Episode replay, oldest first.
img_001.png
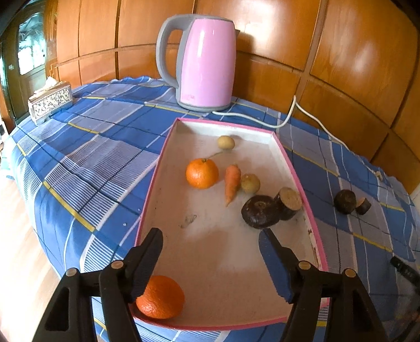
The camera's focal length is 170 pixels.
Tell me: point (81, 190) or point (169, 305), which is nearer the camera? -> point (169, 305)
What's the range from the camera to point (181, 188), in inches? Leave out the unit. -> 8.3
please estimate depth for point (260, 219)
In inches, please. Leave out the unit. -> 6.7
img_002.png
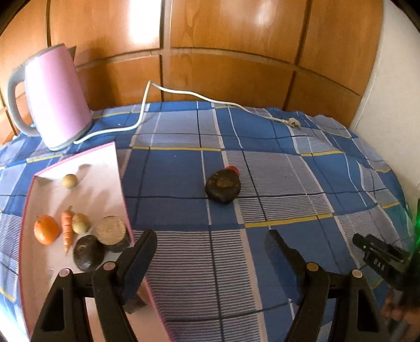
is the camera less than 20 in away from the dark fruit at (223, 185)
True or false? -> True
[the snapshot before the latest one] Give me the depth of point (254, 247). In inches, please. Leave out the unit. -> 6.5
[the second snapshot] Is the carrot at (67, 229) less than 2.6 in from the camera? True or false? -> False
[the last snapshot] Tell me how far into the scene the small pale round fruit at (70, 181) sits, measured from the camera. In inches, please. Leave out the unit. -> 7.8
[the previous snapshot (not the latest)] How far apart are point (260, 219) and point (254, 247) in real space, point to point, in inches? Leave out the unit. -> 1.2
